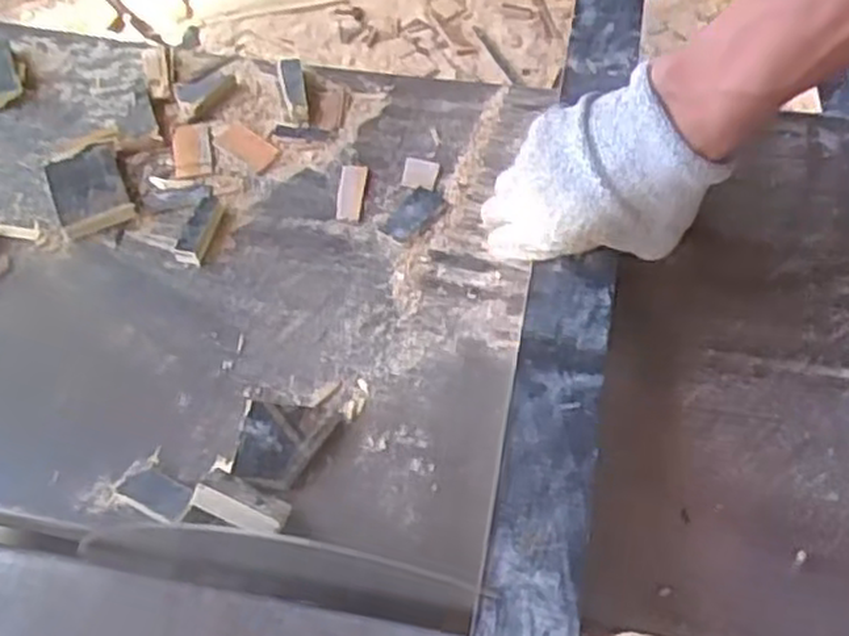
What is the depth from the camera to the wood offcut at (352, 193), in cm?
59.9
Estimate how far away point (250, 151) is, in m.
0.616
